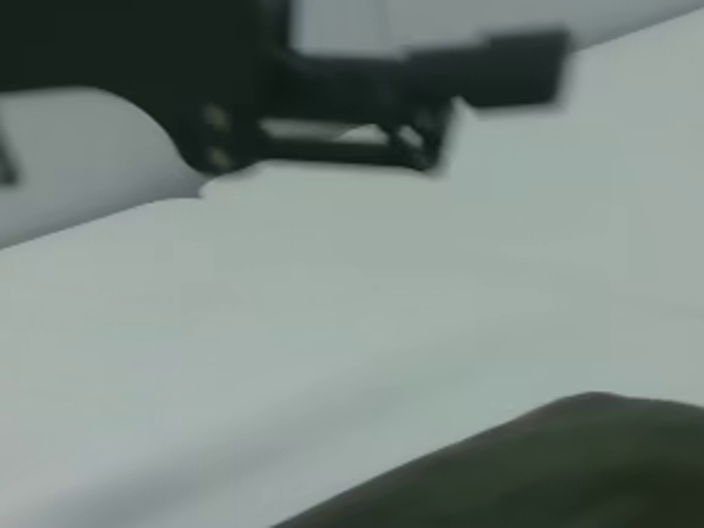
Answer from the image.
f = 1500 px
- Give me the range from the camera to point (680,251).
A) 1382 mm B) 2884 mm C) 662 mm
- C) 662 mm
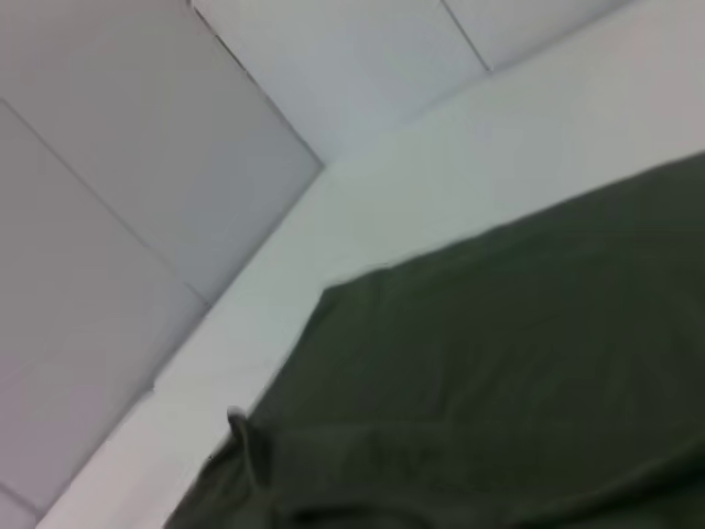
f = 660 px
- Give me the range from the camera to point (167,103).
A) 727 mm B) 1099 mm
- B) 1099 mm
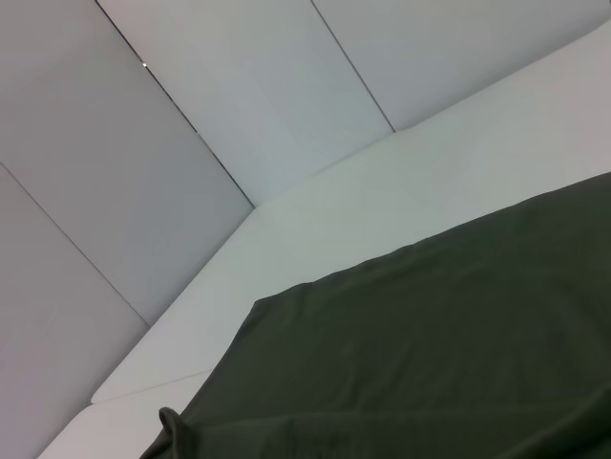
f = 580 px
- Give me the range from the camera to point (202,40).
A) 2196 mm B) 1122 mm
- B) 1122 mm
